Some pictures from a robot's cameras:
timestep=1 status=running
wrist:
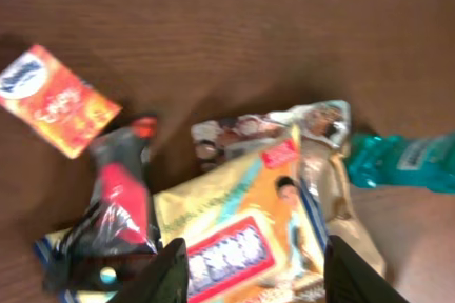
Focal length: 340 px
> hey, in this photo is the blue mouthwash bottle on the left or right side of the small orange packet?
Right.
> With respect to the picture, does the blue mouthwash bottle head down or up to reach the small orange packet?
Up.
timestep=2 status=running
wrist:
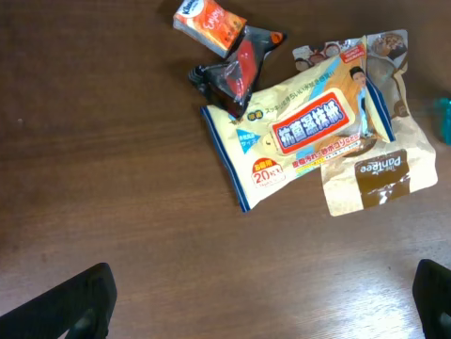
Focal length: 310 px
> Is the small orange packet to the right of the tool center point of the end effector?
No.
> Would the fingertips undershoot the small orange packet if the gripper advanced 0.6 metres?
No.
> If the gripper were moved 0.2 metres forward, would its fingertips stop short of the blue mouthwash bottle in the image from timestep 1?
No.
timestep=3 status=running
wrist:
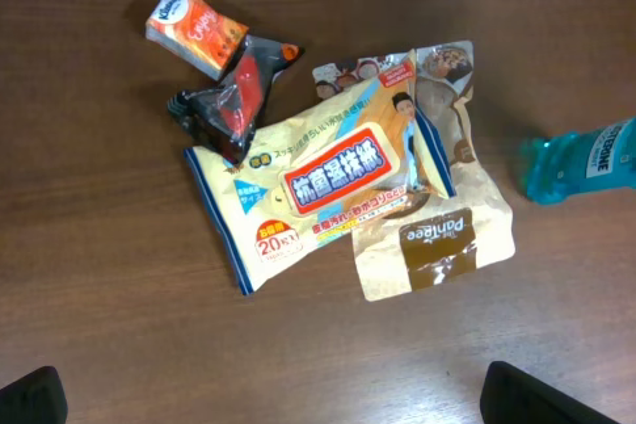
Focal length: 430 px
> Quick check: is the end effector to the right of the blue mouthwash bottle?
No.
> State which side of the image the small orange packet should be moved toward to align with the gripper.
Right.
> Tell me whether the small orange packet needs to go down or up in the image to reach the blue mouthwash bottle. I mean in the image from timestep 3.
Down.
